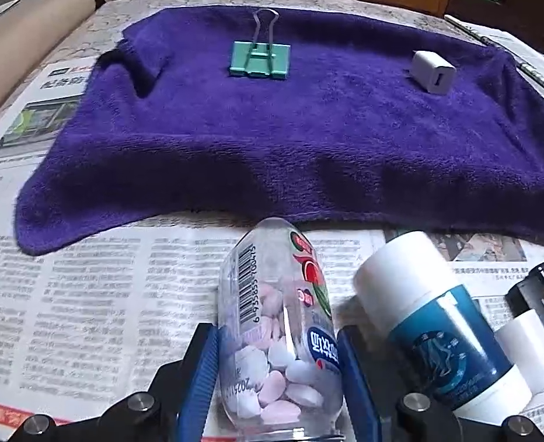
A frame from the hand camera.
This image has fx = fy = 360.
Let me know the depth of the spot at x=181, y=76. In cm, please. About 24.3 centimeters.
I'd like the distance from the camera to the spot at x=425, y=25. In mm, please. About 418 millimeters.
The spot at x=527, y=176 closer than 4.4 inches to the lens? No.
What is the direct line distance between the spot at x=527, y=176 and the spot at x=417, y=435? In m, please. About 0.149 meters.
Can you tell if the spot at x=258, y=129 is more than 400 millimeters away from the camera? No.
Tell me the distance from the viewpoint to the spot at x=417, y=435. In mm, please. About 62 millimeters.
